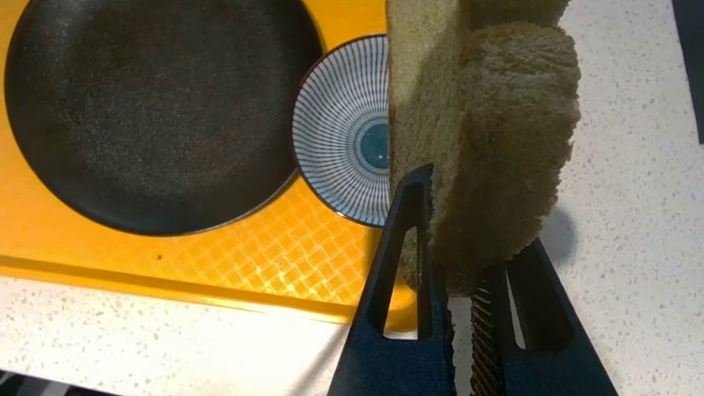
How far away does the point at (127, 294) sit from the point where this was shot in m? No need to be exact. Just the number.
0.35
How far is the point at (159, 149) from me, looking through this camera in m? No need to be exact. Just the number.
0.34
Estimate, in the real 3D scene, the distance from the point at (691, 223) to the point at (159, 149). Measure in m. No need to be exact. Just the number.
0.34
